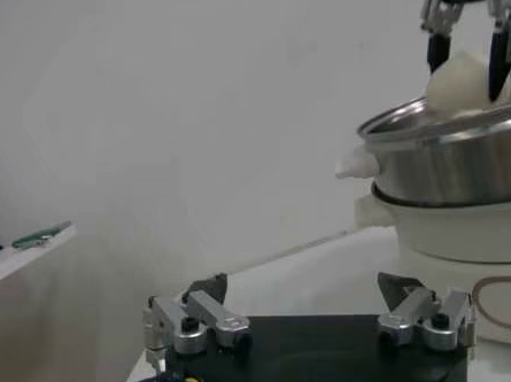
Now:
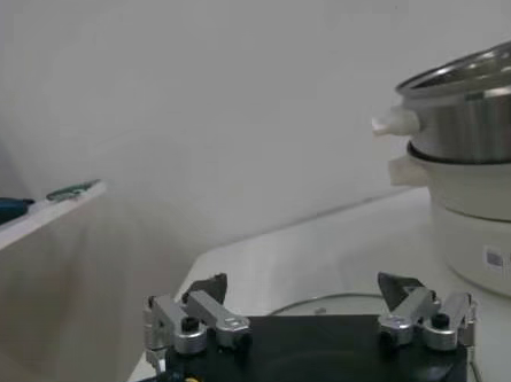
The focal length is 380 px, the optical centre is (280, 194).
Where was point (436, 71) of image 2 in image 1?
[399, 111]
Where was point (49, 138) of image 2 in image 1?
[20, 181]
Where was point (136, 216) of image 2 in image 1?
[110, 257]
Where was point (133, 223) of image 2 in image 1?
[107, 264]
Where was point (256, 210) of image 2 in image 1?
[232, 248]
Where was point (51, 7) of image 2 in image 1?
[22, 52]
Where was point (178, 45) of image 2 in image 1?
[150, 87]
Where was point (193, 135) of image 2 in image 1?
[167, 175]
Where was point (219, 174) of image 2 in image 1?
[194, 213]
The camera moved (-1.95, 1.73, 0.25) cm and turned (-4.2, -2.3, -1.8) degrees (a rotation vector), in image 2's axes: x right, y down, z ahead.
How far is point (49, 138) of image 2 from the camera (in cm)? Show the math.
Match in image 1: (20, 181)
Lens distortion: small
Without the rotation = (20, 181) rotated by (4.2, 2.3, 1.8) degrees = (41, 146)
Parallax in x = 41 - 49 = -8 px, too small to triangulate
Depth ≈ 77.1 cm
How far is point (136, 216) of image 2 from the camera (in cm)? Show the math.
Match in image 1: (110, 257)
Lens distortion: small
Without the rotation = (110, 257) rotated by (4.2, 2.3, 1.8) degrees = (128, 223)
Parallax in x = 128 - 136 = -8 px, too small to triangulate
Depth ≈ 80.3 cm
